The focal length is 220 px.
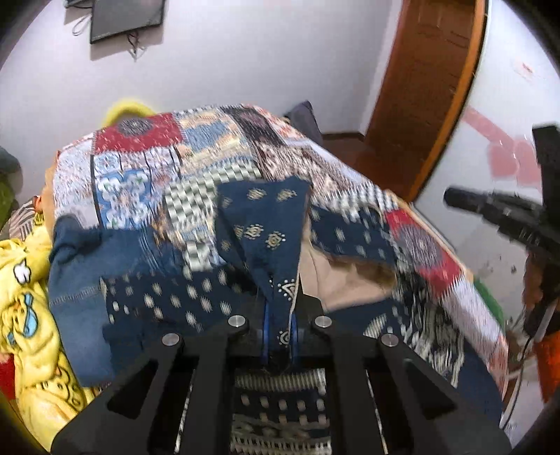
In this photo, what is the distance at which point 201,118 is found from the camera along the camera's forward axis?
518 mm

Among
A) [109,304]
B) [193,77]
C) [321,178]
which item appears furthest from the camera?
[193,77]

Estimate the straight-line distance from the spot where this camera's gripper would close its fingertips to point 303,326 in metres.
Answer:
0.054

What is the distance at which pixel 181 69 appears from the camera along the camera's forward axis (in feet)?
2.808

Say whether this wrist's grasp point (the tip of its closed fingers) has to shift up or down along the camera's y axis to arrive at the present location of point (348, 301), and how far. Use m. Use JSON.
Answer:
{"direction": "down", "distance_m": 0.058}

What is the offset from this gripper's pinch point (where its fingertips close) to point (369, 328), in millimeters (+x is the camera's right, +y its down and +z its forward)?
(111, 92, 96)

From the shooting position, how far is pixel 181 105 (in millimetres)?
1022

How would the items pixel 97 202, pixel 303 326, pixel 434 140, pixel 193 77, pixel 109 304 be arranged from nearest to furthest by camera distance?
pixel 303 326
pixel 109 304
pixel 97 202
pixel 193 77
pixel 434 140

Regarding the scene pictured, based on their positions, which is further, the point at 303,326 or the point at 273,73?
the point at 273,73

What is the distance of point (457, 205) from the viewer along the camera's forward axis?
144mm

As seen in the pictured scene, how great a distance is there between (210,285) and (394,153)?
208.8 cm

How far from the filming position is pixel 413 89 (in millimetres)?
1318

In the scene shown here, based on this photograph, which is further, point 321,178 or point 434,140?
point 434,140

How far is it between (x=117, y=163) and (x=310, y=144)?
524 millimetres

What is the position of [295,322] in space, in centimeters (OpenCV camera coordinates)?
(0.6, 3.9, 8.0)

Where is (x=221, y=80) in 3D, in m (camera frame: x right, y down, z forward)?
(-0.350, -0.866, 1.036)

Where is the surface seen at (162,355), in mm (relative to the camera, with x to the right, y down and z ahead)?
(-39, 43, 54)

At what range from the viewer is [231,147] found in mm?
433

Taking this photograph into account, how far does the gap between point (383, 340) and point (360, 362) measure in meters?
0.015

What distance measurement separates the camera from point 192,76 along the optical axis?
0.927 m

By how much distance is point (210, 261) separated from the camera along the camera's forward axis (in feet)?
0.924

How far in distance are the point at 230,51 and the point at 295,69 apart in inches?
19.34

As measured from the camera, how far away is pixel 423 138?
1441 mm

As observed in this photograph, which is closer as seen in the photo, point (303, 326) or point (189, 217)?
point (303, 326)

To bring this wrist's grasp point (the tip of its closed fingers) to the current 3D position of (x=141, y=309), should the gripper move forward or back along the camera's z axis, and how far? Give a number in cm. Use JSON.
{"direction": "forward", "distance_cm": 5.5}

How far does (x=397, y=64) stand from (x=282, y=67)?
113.9cm

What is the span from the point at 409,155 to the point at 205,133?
1.829m
